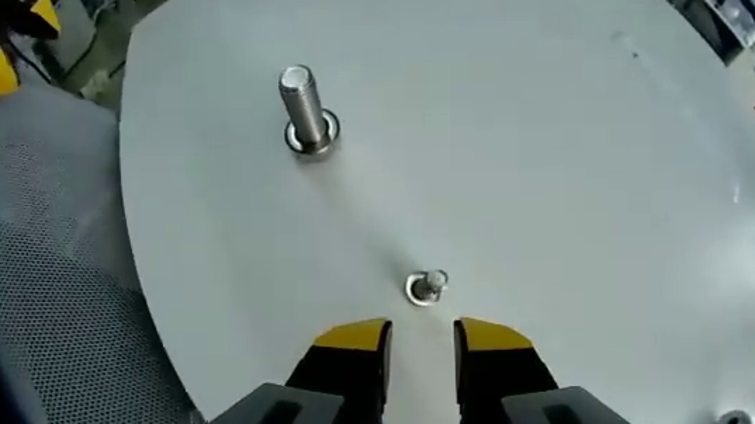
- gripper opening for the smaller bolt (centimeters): 2.4
